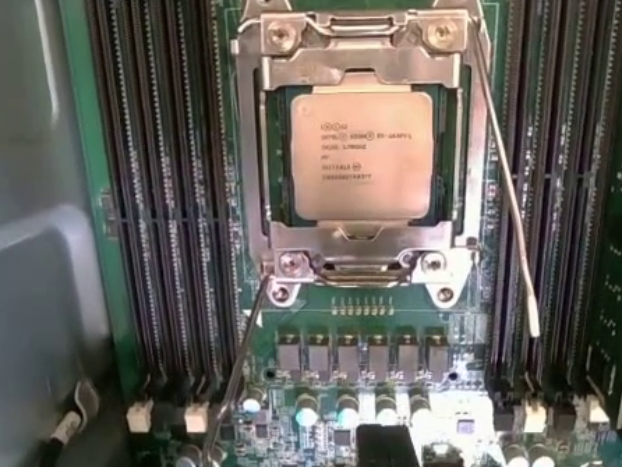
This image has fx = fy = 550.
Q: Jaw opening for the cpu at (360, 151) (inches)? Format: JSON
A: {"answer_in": 1.7}
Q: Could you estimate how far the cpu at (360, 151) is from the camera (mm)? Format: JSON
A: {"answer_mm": 166}
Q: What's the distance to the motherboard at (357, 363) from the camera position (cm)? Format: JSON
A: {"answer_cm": 19.1}
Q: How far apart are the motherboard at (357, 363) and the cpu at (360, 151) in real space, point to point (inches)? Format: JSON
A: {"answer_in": 2.9}
